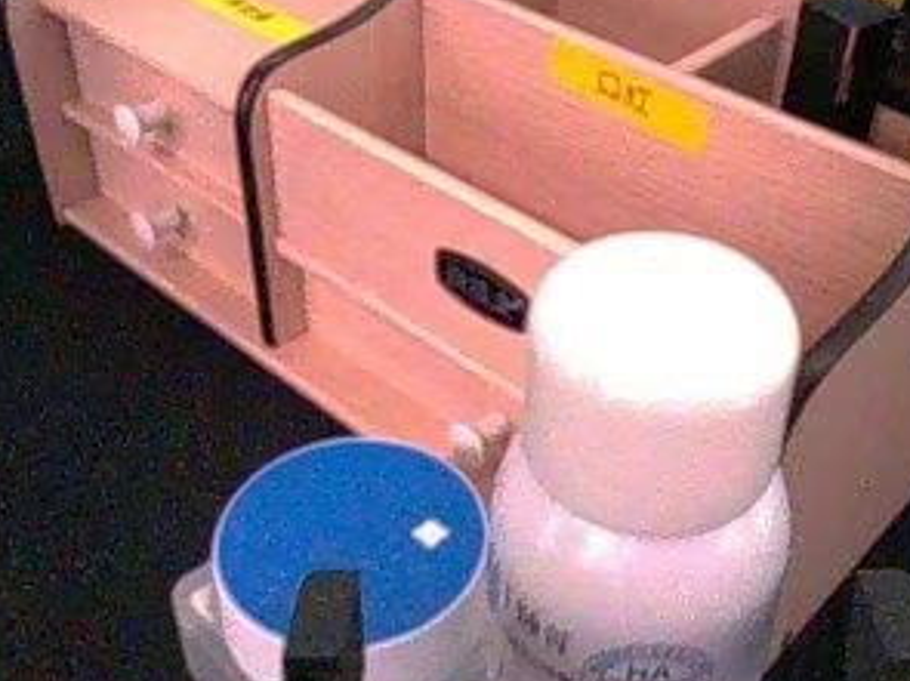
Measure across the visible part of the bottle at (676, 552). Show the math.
Real span: about 4.1 cm
Opposite edges: (495, 543), (788, 558)
Span in pixels = sqrt((788 - 495)^2 + (558 - 543)^2) = 293 px
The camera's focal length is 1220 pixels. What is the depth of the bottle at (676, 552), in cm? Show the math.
Depth = focal length * real span / span in pixels = 1220 * 4.1 / 293 = 17.1 cm
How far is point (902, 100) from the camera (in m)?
0.277
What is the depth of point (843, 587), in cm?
30.3
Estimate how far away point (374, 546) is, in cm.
23.6
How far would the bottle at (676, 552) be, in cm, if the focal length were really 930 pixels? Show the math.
Depth = focal length * real span / span in pixels = 930 * 4.1 / 293 = 13.0 cm
